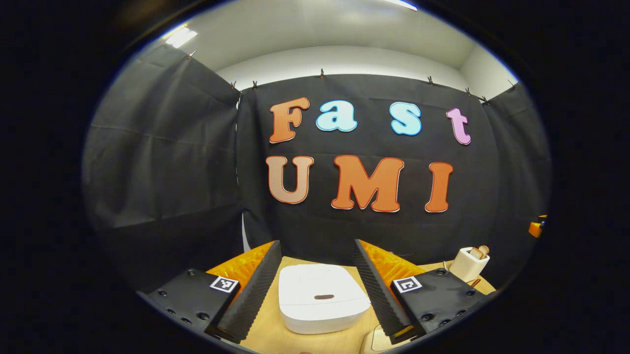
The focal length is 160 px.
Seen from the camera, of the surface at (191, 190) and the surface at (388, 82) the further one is the surface at (388, 82).
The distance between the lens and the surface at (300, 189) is 88.3 cm.
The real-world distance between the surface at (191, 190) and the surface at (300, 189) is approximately 60.9 cm.
